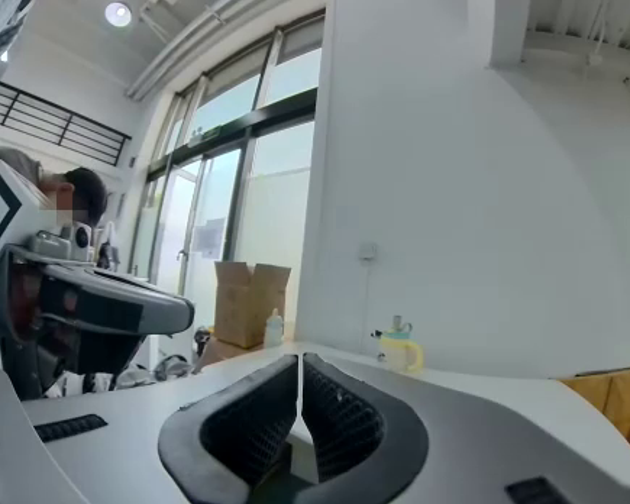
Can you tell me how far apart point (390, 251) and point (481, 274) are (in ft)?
1.395

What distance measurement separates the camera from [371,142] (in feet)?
3.799

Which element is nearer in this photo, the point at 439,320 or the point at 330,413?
the point at 330,413

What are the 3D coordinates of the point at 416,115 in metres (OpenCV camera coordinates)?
(0.576, -0.757, 1.052)

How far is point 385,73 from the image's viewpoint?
1.168 meters

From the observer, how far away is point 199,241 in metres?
2.229

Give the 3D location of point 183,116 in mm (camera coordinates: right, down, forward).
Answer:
(-2416, -2543, 3249)

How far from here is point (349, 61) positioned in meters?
1.316

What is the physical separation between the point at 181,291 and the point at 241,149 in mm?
1713

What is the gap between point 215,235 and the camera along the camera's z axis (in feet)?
6.924

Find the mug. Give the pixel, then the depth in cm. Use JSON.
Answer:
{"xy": [401, 349], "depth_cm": 70.2}

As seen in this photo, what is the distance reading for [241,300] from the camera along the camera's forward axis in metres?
1.016

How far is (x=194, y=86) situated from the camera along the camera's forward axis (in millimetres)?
3449

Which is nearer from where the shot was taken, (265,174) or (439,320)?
(439,320)

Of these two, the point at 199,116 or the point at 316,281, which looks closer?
the point at 316,281

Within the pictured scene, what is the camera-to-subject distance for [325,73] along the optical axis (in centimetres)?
139.9

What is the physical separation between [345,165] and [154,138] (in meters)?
4.454

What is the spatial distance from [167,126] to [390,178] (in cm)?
475.2
